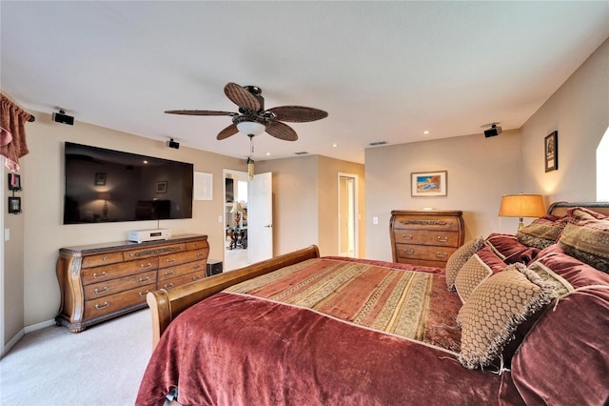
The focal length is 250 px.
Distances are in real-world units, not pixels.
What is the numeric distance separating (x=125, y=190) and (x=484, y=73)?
4.36 metres

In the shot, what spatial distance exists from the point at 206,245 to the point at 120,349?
6.16 ft

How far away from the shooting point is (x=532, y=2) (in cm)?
133

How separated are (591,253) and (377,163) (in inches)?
137

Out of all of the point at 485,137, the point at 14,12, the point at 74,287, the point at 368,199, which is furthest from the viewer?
the point at 368,199

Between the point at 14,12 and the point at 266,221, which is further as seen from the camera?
the point at 266,221

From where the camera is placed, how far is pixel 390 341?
109 cm

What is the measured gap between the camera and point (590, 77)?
1811mm

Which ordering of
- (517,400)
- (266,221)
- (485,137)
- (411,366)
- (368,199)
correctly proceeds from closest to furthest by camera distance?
(517,400), (411,366), (485,137), (368,199), (266,221)

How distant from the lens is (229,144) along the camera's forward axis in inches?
166

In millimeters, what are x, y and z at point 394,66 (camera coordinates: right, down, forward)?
(690, -1048, 1918)

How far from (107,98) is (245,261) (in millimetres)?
4655

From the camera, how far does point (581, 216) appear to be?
147 cm

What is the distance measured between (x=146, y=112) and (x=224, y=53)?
1664 millimetres

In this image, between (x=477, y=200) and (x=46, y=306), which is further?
(x=477, y=200)

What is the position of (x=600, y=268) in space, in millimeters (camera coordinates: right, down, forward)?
(1236, 272, 1042)

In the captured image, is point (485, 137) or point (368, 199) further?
point (368, 199)

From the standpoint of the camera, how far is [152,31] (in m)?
1.54

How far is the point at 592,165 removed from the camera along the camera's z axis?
71.1 inches

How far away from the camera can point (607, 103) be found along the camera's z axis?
5.30 feet

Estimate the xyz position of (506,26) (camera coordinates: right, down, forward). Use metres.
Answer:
(1.21, -1.06, 1.49)

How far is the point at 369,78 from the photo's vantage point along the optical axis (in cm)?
209

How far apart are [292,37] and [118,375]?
9.46 feet
